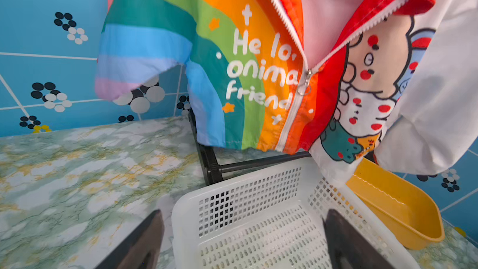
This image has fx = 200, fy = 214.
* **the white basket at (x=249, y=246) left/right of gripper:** right
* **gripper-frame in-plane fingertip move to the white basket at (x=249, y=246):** 19 mm to the right, 321 mm down
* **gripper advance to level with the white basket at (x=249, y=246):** 174 mm
